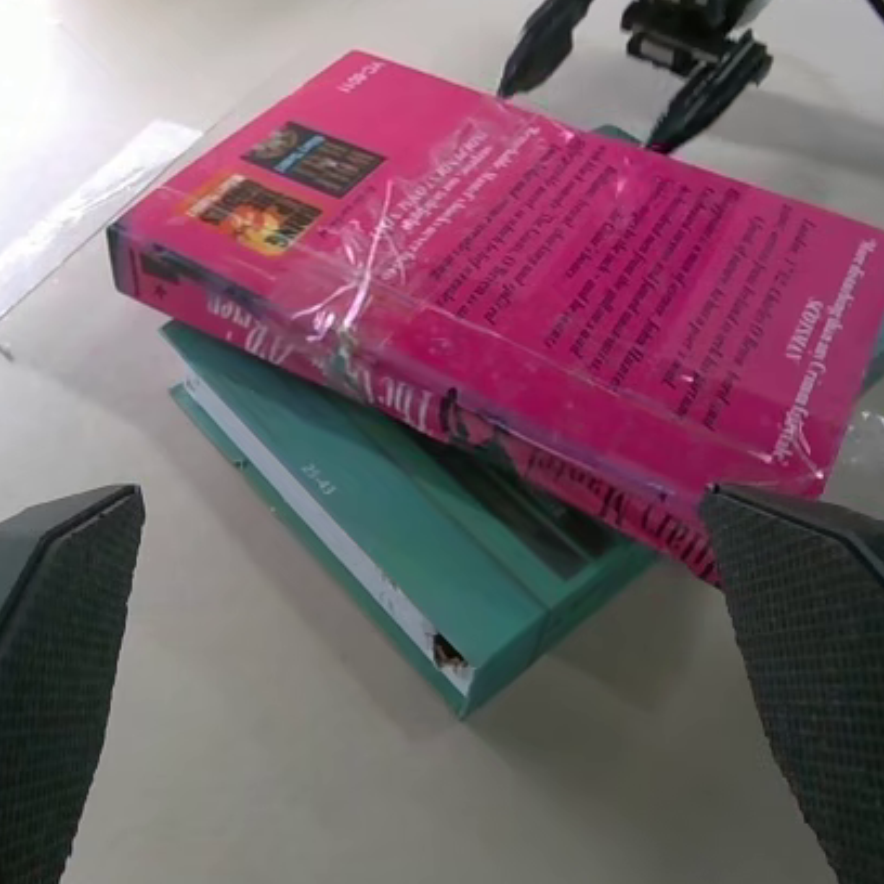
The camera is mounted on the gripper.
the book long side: 0.230 m
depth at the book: 0.275 m
